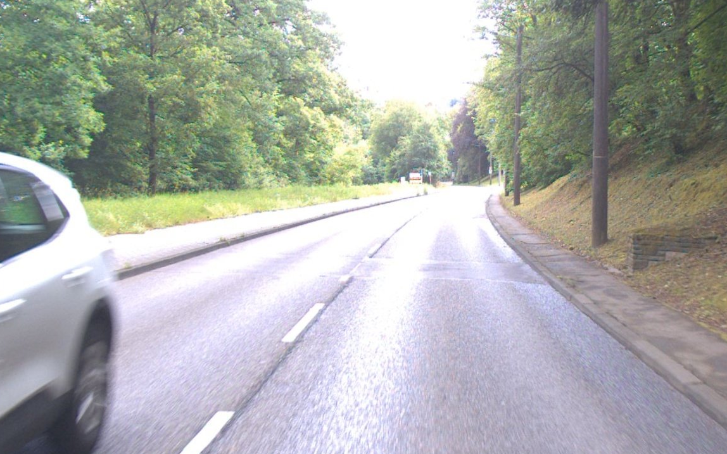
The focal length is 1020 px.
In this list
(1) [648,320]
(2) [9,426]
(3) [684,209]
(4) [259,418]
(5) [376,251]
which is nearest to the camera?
(2) [9,426]

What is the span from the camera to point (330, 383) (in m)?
8.03

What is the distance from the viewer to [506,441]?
20.7 feet

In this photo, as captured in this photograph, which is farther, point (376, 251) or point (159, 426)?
point (376, 251)

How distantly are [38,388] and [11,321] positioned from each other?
63 centimetres

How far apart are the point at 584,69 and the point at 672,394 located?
24954 mm

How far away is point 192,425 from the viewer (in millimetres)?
6606

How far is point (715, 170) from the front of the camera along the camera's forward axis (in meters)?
20.6

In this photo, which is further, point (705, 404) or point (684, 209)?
point (684, 209)

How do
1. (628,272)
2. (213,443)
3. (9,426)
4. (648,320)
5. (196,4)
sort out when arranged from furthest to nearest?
(196,4) → (628,272) → (648,320) → (213,443) → (9,426)

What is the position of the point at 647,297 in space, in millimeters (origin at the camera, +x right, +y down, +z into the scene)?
(3618, 866, 12853)

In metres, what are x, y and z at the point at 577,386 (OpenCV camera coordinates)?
(1.64, 1.17, 7.82)

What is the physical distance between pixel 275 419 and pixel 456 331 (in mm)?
4223

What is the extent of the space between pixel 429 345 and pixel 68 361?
16.3ft

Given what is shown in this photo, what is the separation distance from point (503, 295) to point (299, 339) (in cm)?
486

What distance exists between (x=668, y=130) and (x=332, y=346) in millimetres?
19027

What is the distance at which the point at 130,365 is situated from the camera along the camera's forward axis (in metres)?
6.54

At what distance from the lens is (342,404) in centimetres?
727

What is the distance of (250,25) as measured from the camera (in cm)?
6323

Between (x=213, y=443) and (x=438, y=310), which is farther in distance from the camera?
(x=438, y=310)

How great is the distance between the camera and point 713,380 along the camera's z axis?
24.9ft

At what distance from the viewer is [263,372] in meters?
8.44

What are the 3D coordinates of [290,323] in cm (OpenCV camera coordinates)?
(-79, 99, 1118)
